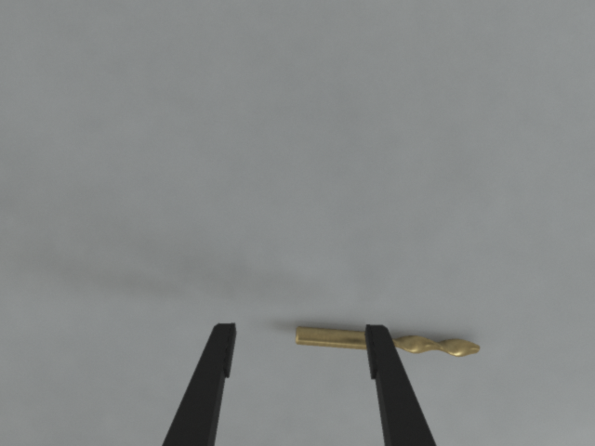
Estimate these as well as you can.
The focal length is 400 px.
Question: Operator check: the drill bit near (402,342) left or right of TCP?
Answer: Right

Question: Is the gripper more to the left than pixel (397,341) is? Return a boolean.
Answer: True

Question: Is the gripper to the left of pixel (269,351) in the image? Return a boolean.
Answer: False

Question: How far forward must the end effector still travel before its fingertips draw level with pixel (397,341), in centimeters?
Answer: Roughly 0.6 centimetres

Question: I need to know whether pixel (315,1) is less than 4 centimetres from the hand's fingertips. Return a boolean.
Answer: False

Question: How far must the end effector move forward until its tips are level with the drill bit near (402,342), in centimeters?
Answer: Roughly 0.7 centimetres

